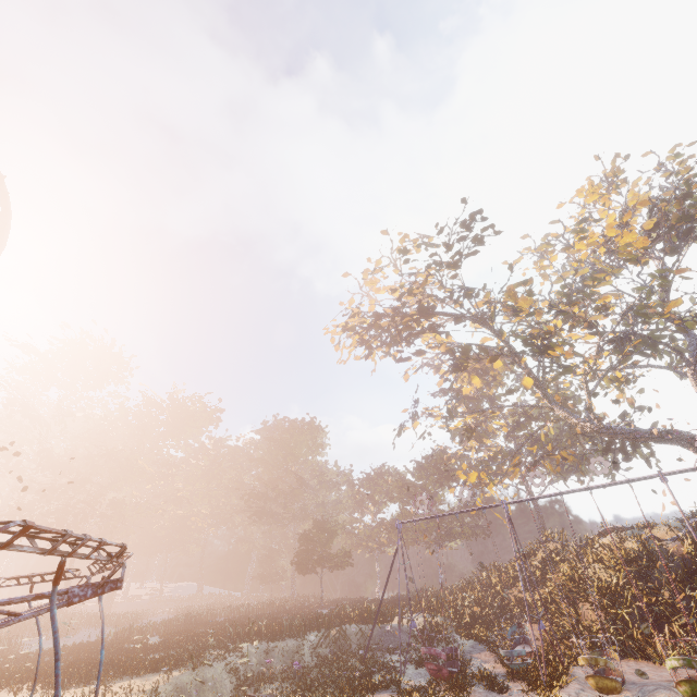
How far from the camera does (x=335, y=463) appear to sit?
209 feet

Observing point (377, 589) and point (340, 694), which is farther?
point (377, 589)

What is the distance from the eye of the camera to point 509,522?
51.7 ft

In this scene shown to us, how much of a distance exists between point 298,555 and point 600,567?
31.3 metres

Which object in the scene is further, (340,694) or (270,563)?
(270,563)

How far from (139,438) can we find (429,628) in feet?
184

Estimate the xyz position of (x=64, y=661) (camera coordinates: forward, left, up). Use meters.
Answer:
(19.00, 15.47, -17.07)

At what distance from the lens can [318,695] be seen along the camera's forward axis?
13.2m

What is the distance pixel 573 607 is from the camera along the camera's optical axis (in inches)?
762

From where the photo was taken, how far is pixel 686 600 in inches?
605

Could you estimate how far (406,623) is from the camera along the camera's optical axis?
888 inches

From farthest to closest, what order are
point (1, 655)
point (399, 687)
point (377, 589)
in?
1. point (377, 589)
2. point (1, 655)
3. point (399, 687)

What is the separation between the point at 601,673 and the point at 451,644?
28.4ft

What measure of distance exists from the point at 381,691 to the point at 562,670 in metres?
6.94

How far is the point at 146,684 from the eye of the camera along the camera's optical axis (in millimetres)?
13531

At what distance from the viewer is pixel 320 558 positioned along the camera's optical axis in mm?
38156

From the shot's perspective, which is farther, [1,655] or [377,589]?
[377,589]

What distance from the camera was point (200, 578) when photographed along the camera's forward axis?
7400 centimetres

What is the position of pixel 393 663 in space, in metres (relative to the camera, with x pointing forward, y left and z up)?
(16.47, -2.14, -14.90)

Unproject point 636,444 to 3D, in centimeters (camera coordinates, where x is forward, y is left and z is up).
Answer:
(2695, -2228, -745)

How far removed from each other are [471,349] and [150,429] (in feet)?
197

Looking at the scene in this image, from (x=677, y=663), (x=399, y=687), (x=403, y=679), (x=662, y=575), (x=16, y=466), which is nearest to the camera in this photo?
(x=677, y=663)

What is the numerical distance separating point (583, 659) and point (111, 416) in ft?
231
